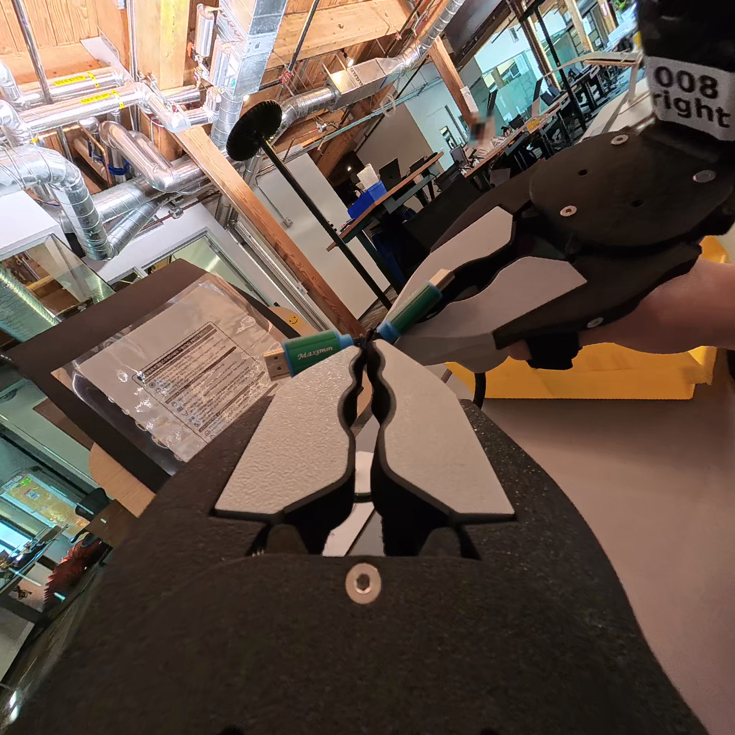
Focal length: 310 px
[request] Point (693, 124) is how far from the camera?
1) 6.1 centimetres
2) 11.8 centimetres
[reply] 2
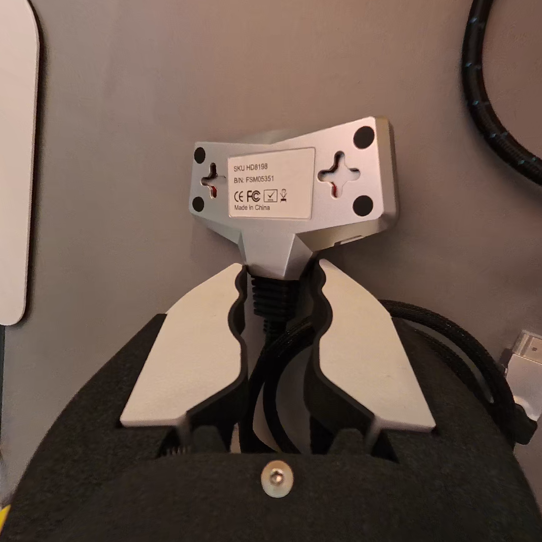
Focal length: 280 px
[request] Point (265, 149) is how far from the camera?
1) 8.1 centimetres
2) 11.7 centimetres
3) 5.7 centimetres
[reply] 2
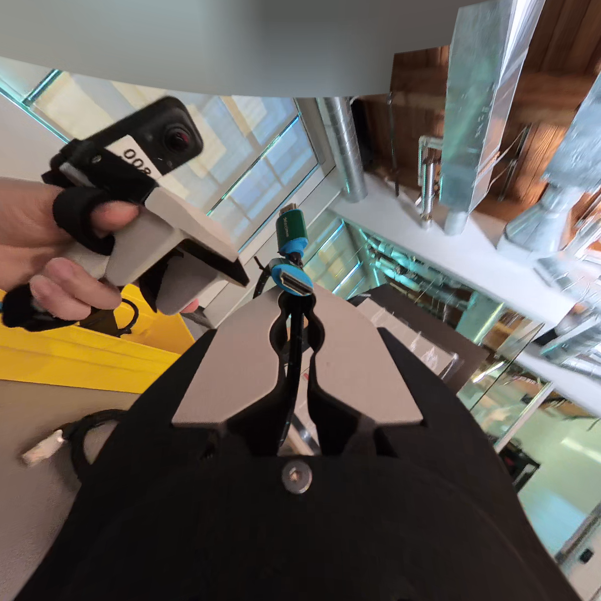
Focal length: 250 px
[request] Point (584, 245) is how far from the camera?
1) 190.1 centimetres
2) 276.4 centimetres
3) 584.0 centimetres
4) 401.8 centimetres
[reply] 1
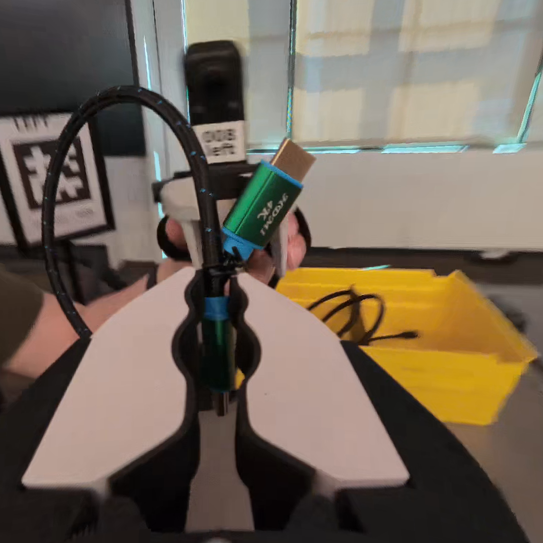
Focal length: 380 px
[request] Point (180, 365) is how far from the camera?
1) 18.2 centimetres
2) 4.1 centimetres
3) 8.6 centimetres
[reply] 3
